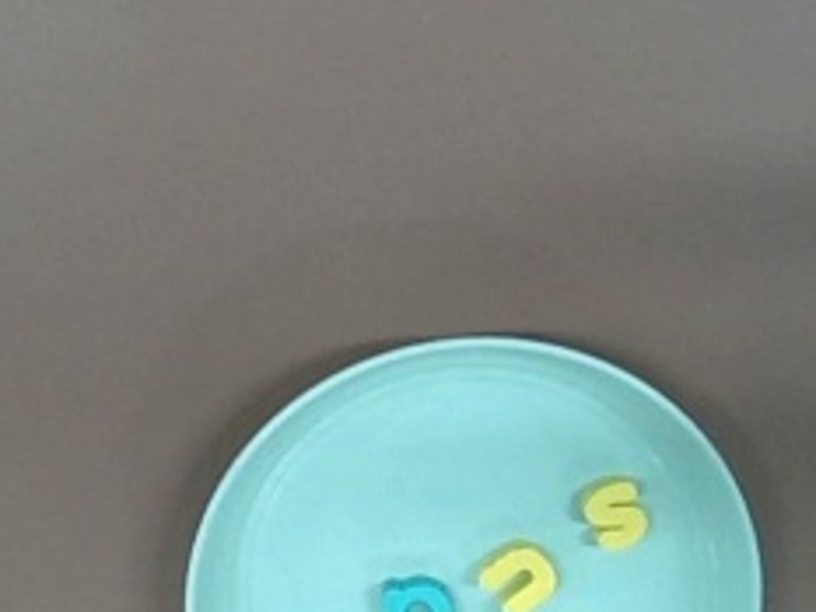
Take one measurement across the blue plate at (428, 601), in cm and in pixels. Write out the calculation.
Physical span ≈ 19.7 cm
Opposite edges: (187, 601), (758, 601)
Span in pixels = 758 − 187 = 571 px
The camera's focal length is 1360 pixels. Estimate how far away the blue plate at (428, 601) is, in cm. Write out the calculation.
Distance from the camera = focal length × physical span / span in pixels = 1360 × 19.7 / 571 = 46.9 cm
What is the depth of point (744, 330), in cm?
46.6
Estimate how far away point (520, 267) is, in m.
0.46
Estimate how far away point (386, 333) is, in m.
0.46
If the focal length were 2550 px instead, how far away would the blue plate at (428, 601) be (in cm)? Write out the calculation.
Distance from the camera = focal length × physical span / span in pixels = 2550 × 19.7 / 571 = 88.0 cm
